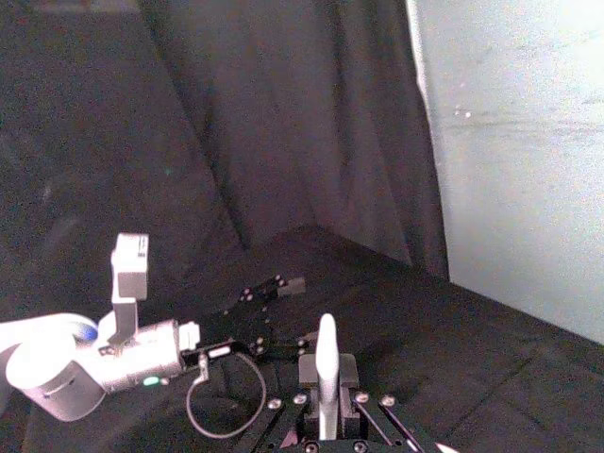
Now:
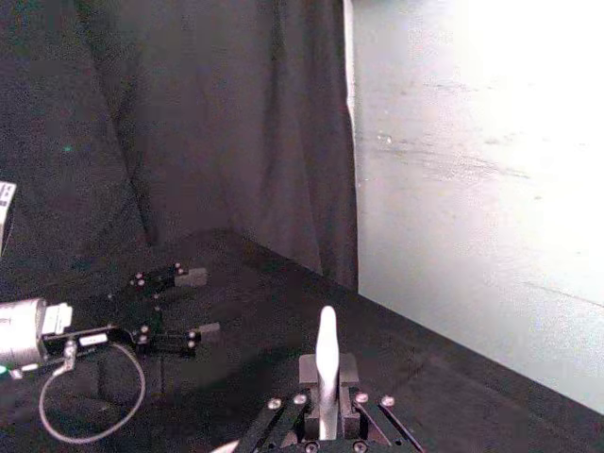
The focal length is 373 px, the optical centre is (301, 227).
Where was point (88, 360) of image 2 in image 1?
[214, 365]
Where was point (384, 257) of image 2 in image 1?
[475, 235]
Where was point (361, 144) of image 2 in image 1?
[438, 123]
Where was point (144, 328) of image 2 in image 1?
[260, 340]
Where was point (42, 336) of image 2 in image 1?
[181, 352]
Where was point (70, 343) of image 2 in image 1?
[202, 356]
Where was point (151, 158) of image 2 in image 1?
[235, 170]
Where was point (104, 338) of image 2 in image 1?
[227, 350]
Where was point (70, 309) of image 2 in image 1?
[197, 326]
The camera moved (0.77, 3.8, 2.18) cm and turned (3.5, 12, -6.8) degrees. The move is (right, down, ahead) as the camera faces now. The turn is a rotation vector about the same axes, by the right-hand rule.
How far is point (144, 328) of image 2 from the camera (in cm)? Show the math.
Match in image 1: (260, 340)
Lens distortion: small
With the camera's turn undone = (260, 340) rotated by (-3.5, -12, 6.8) degrees = (160, 361)
Disparity in y = 361 − 328 = 33 px
Pixels from centre = 361 − 227 = 134 px
Depth = (focal length × move down − pixels from centre × move ahead) / disparity = (373 × 3.8 − 134 × 2.18) / 33 = (1417.4 − 292.12) / 33 = 1125.28 / 33 = 34.1 cm
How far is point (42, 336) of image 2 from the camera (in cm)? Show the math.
Match in image 1: (181, 352)
Lens distortion: small
With the camera's turn undone = (181, 352) rotated by (-3.5, -12, 6.8) degrees = (65, 370)
Disparity in y = 370 − 336 = 34 px
Pixels from centre = 370 − 227 = 143 px
Depth = (focal length × move down − pixels from centre × move ahead) / disparity = (373 × 3.8 − 143 × 2.18) / 34 = (1417.4 − 311.74) / 34 = 1105.66 / 34 = 32.5 cm
